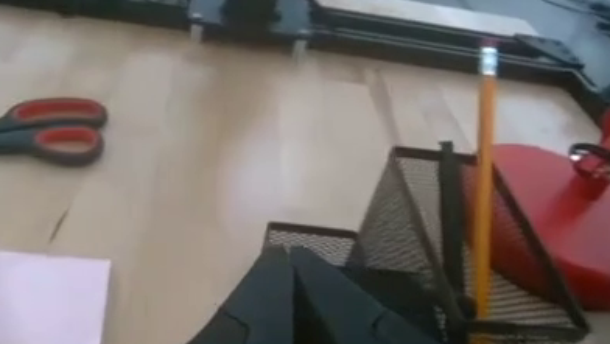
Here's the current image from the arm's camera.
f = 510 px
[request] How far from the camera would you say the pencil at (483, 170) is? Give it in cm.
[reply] 25.1 cm
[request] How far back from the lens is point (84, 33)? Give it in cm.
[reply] 47.2 cm
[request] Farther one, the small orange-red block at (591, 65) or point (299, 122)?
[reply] This photo doesn't show any small orange-red block.
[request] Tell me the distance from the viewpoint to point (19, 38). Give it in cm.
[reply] 43.9 cm
